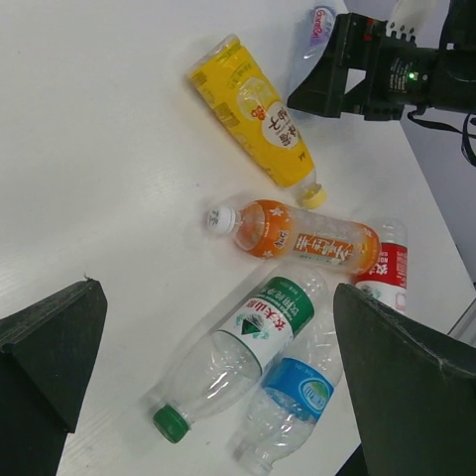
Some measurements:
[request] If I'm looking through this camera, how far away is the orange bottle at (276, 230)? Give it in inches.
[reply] That's 17.4in.
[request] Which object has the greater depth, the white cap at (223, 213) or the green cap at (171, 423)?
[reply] The white cap is farther.
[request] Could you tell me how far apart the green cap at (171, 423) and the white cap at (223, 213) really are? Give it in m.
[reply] Approximately 0.201m.
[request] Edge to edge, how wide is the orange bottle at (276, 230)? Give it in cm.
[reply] 5.4cm or so.
